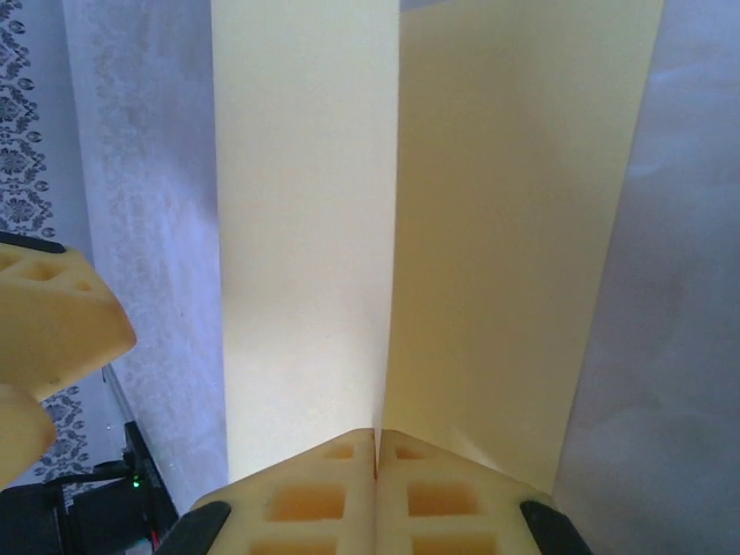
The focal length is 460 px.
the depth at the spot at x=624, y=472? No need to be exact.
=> about 7 centimetres
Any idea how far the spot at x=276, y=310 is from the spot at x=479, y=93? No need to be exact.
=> about 11 centimetres
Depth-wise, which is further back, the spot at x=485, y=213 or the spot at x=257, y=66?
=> the spot at x=257, y=66
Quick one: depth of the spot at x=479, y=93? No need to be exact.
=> about 9 centimetres
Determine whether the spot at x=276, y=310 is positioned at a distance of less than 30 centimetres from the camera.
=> yes
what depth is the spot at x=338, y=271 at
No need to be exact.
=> about 13 centimetres
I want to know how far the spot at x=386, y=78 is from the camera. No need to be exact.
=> about 10 centimetres
